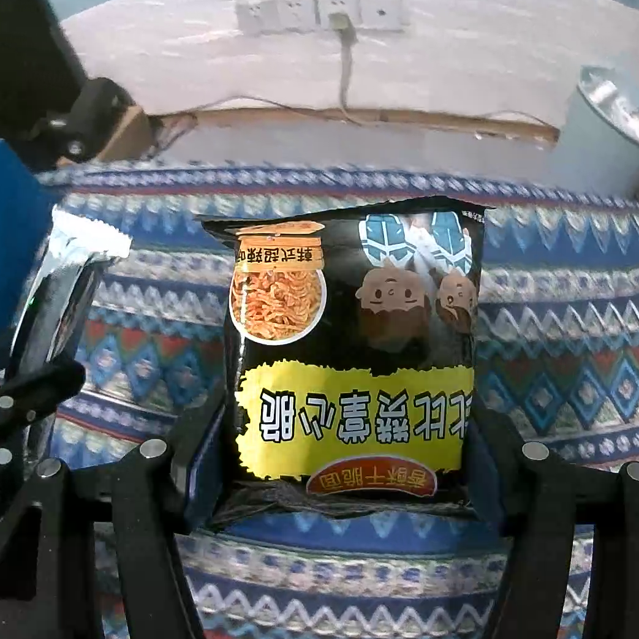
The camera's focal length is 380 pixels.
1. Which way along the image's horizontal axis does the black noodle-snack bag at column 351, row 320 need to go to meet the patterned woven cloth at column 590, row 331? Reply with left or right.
Right.
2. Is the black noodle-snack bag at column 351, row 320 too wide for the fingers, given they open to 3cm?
Yes.
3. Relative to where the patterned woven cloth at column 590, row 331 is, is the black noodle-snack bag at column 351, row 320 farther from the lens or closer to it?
Closer.
